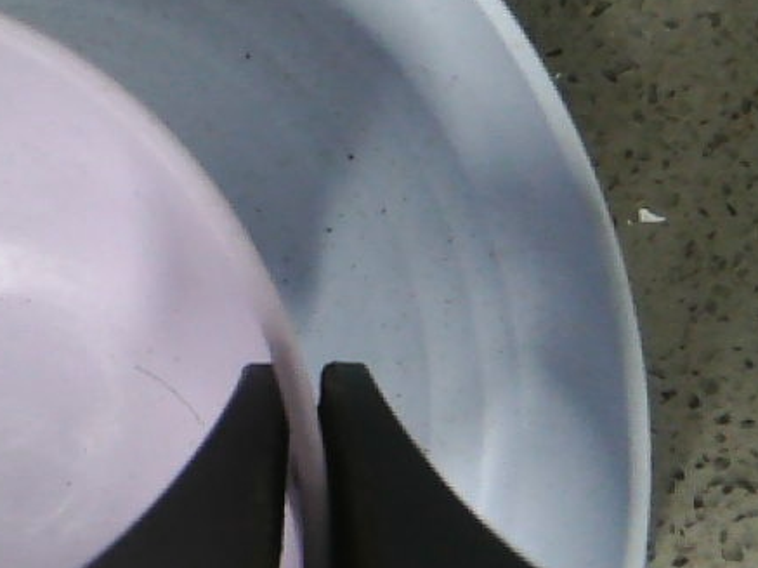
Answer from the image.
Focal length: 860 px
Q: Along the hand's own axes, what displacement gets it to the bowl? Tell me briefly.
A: I'd say 52 mm left, 1 mm up and 35 mm forward.
